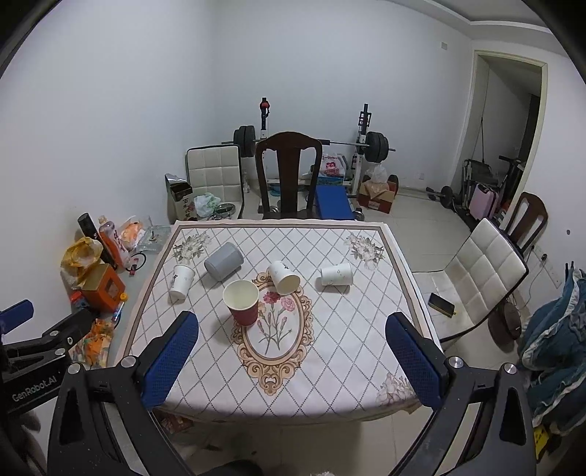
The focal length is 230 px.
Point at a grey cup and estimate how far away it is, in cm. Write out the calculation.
Pixel: (223, 261)
Opposite edges: (209, 273), (238, 249)
Span in pixels = √((238 − 209)² + (273 − 249)²) = 38 px
Physical span ≈ 11.5 cm
Depth = focal length × physical span / span in pixels = 230 × 11.5 / 38 = 69.6 cm
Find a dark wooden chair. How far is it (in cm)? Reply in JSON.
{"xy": [288, 172], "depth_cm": 138.4}
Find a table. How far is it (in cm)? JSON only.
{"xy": [341, 352], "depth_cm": 51.7}
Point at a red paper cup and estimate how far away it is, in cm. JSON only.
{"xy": [243, 301], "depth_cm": 51.4}
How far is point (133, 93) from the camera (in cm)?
68.7
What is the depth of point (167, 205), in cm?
124.4
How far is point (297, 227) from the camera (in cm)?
88.3
